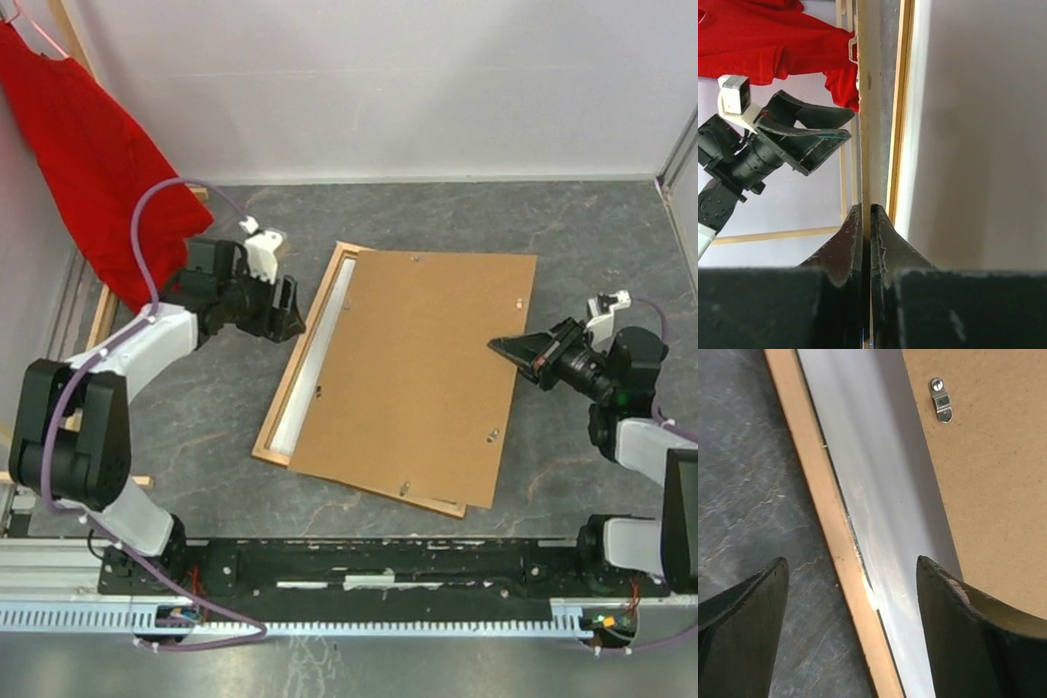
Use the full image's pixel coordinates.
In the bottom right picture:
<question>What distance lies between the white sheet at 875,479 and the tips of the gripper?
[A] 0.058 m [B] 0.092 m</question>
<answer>[B] 0.092 m</answer>
